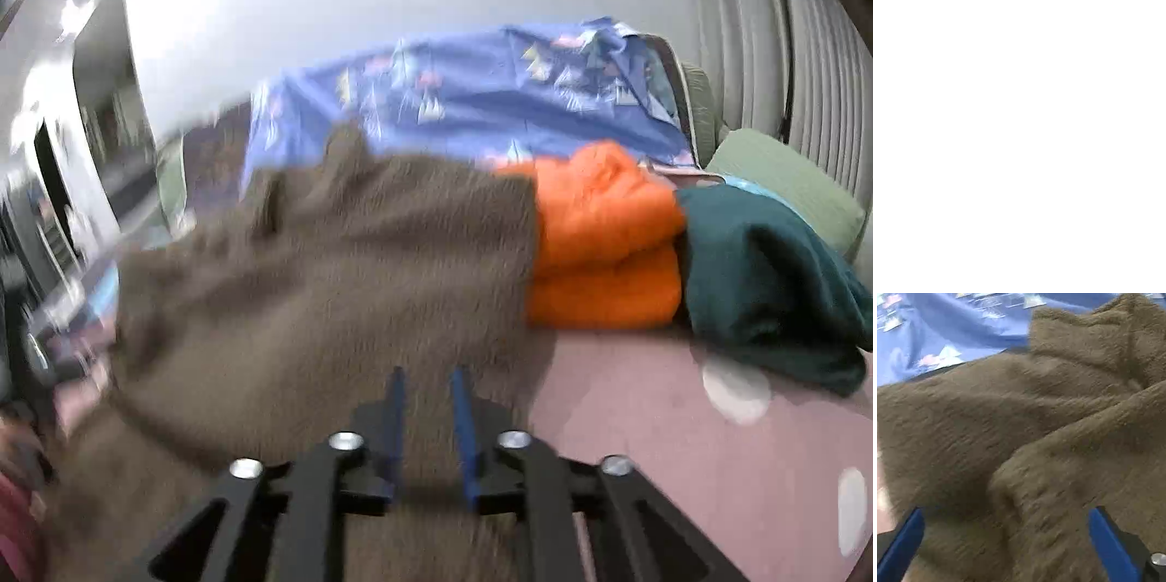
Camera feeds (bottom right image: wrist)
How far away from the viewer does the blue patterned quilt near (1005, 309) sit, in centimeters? Approximately 85.8 centimeters.
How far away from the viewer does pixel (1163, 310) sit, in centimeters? Approximately 26.2 centimeters.
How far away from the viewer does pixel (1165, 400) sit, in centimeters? Approximately 20.4 centimeters.
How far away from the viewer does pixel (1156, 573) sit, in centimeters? Approximately 6.1 centimeters.
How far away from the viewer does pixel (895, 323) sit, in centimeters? Approximately 81.3 centimeters.
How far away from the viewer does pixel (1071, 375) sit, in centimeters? Approximately 24.1 centimeters.
